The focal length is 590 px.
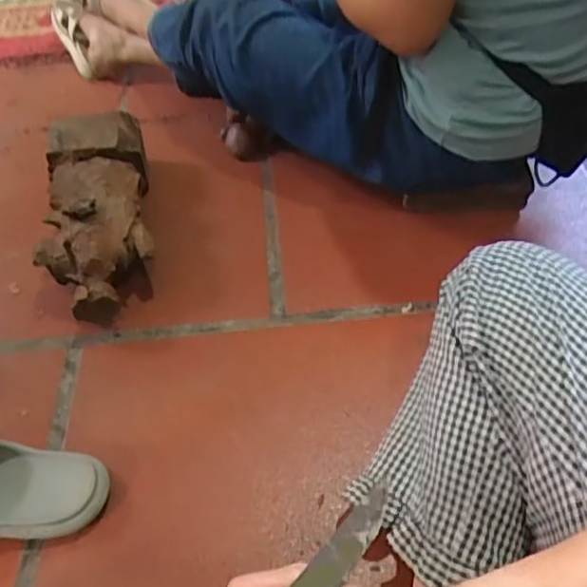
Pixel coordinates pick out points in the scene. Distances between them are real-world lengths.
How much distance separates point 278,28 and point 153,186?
0.304 m

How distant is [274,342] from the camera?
2.376ft

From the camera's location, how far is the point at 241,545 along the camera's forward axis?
56.5 cm

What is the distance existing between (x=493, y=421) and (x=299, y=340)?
298 mm

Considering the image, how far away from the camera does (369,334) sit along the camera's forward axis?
733mm

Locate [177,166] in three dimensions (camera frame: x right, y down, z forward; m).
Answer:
(-0.195, -0.212, 0.990)

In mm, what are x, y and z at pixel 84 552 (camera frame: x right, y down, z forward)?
(-200, 247, 565)

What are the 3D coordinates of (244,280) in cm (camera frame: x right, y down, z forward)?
(-7.0, -1.8, 85.1)

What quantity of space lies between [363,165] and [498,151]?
6.62 inches

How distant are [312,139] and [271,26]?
162mm

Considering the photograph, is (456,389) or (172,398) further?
(172,398)

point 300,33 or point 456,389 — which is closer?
point 456,389

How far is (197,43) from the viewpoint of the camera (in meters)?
0.857

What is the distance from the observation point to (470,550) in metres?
0.458

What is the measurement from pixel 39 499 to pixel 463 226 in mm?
650

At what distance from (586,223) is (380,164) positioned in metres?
0.343

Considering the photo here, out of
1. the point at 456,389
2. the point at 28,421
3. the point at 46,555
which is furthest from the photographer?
the point at 28,421

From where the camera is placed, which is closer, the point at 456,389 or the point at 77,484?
the point at 456,389

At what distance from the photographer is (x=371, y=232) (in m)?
0.856

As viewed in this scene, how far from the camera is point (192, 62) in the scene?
0.904 meters

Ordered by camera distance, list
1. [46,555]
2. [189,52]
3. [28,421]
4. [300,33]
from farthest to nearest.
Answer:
[189,52] → [300,33] → [28,421] → [46,555]

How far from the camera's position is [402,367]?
2.295 feet

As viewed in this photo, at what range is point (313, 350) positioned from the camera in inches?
28.12
